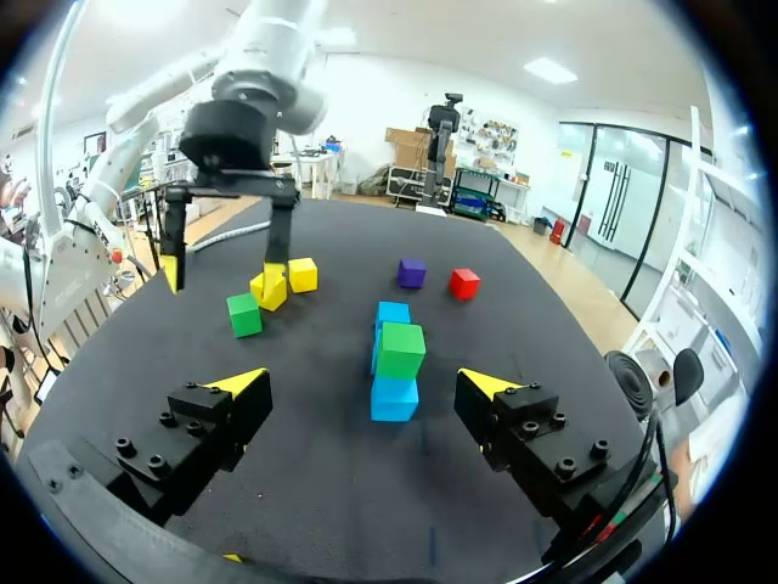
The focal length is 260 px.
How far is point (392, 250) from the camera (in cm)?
44.8
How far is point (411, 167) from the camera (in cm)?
356.4
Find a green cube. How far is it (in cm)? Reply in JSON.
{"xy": [400, 348], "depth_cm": 16.8}
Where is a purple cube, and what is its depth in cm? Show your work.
Pixel: (412, 271)
Edges: (411, 258), (411, 288)
Size in the image = 288 - 258 = 30 px
Real size: about 4.1 cm
Depth = focal length * real size / size in the image = 260 * 4.1 / 30 = 35.5 cm
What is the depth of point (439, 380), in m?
0.219
